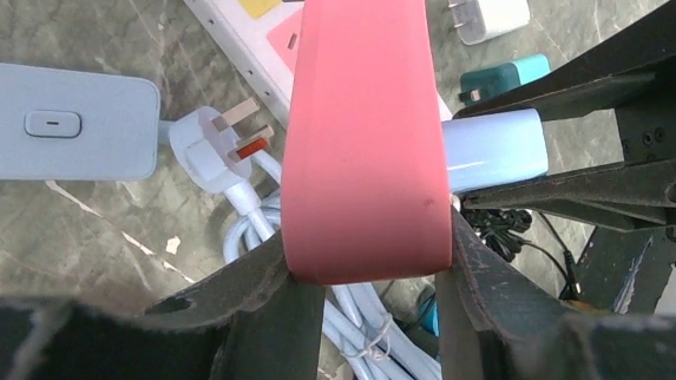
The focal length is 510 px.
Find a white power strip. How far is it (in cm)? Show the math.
Pixel: (8, 122)
Edge pixels: (32, 178), (33, 67)
Apparent size = √((33 - 32)² + (178 - 67)²) = 111 px
Real size ≈ 4.3 cm
Distance = focal length · real size / apparent size = 510 · 4.3 / 111 = 19.8 cm
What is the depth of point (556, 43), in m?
0.396
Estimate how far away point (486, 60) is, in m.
0.356
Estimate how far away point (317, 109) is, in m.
0.100
